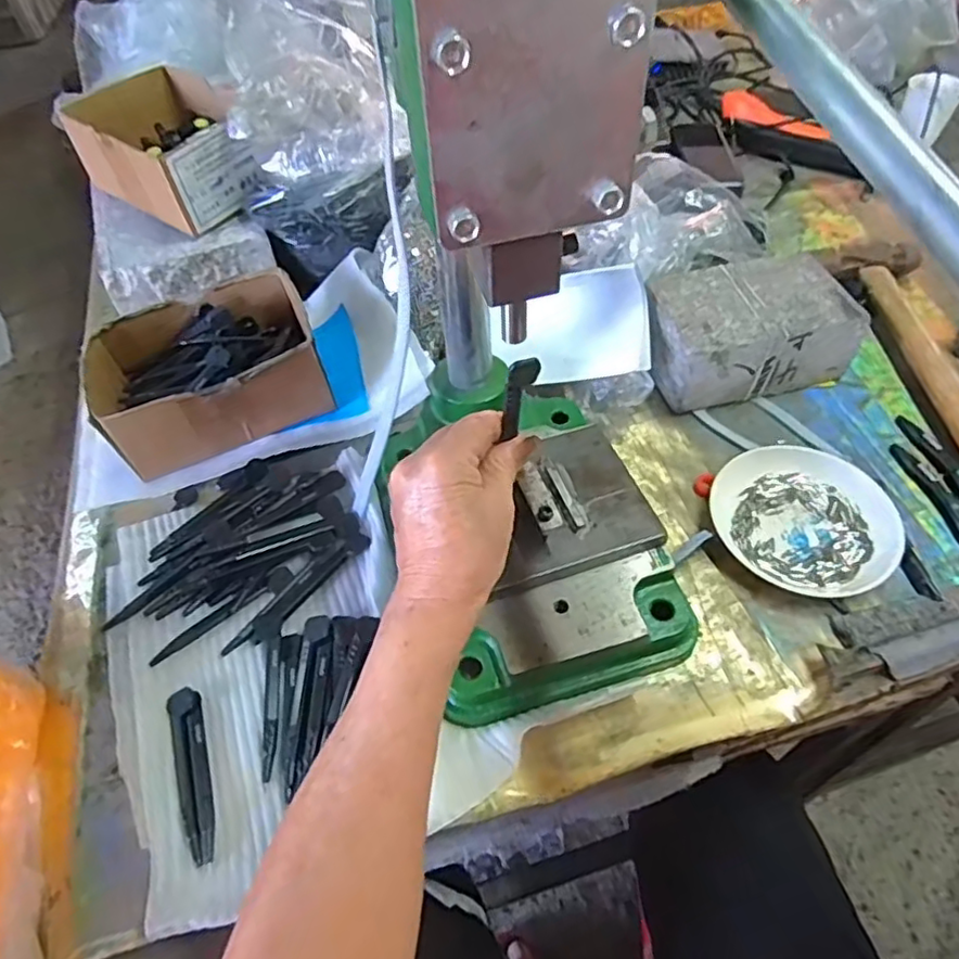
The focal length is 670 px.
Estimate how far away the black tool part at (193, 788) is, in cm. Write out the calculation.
Edges: (181, 688), (206, 864)
True size ≈ 9.9 cm
Size in pixels = sqrt((206 - 181)^2 + (864 - 688)^2) = 178 px
Distance from the camera = focal length * true size / size in pixels = 670 * 9.9 / 178 = 37.3 cm
